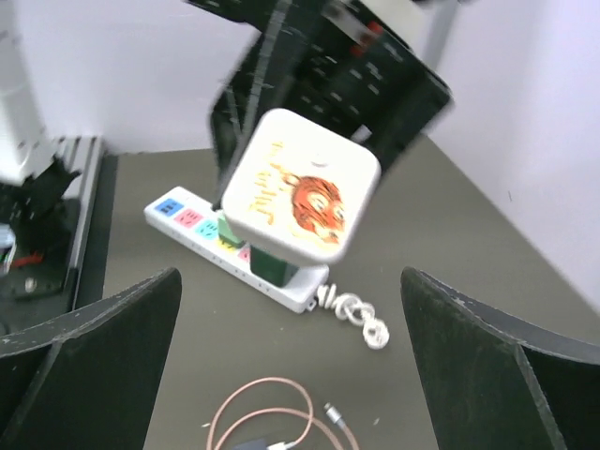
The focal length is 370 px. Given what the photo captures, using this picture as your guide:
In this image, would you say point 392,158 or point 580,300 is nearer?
point 392,158

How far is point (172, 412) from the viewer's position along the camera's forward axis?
39.4 cm

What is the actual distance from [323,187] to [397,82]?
10.0 centimetres

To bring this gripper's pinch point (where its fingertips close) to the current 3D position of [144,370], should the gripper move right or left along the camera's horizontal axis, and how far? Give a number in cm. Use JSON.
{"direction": "left", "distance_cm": 4.4}

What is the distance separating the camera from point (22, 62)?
1.243 ft

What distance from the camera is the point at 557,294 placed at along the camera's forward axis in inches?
22.35

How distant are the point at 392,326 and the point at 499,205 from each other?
39.2cm

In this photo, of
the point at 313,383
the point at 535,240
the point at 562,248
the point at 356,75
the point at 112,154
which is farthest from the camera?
the point at 112,154

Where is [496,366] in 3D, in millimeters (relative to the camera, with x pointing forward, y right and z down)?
(80, 43, 30)

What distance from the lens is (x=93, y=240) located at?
568 mm

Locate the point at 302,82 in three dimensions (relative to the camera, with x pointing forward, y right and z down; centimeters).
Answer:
(22.1, 0.1, -8.8)

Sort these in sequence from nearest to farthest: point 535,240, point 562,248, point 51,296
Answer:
1. point 51,296
2. point 562,248
3. point 535,240

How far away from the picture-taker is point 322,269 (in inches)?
20.59

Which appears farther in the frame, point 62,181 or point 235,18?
point 62,181

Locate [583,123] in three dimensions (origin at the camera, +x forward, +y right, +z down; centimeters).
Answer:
(54.6, 42.7, -15.7)

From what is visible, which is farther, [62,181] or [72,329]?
[62,181]

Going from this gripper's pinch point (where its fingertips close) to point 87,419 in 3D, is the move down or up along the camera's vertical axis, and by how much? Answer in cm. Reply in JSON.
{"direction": "down", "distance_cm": 2.3}

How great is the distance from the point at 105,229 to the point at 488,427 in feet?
2.025

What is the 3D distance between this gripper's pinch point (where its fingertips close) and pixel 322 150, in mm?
56

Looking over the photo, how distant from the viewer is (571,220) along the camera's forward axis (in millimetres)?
584

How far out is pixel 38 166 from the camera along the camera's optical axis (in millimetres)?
441

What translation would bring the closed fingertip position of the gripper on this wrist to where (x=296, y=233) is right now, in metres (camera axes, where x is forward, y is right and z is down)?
(0.007, 0.002, -0.018)

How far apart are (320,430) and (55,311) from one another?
357mm

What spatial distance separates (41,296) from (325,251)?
1.567ft

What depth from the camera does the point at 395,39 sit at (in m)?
0.200

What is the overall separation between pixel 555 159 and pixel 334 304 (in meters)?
0.443

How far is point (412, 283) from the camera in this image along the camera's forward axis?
13.8cm
